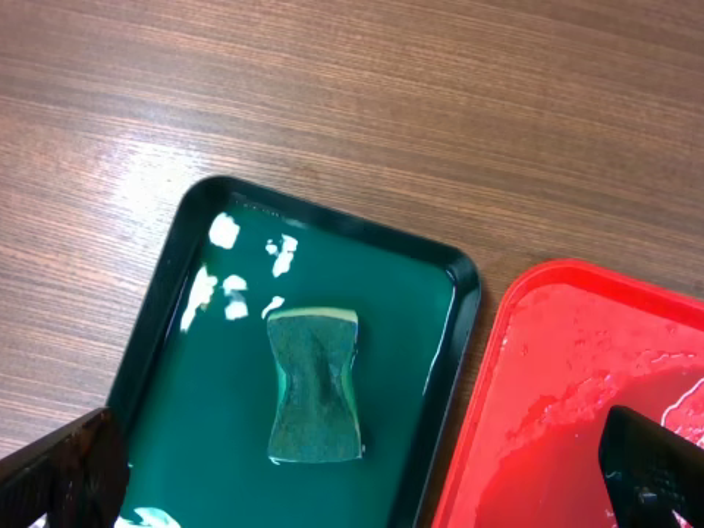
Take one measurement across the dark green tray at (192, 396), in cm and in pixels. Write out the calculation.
Actual size ~ 19.8 cm
Edges: (132, 337), (441, 426)
Size in pixels = sqrt((441 - 132)**2 + (426 - 337)**2) = 322 px
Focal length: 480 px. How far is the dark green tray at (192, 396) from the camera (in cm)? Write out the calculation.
Distance from the camera = focal length * actual size / size in pixels = 480 * 19.8 / 322 = 29.5 cm
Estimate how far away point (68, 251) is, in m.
0.318
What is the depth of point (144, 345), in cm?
29.0
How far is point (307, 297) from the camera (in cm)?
31.4
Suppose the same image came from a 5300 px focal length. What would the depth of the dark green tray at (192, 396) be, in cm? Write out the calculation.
Distance from the camera = focal length * actual size / size in pixels = 5300 * 19.8 / 322 = 325.9 cm
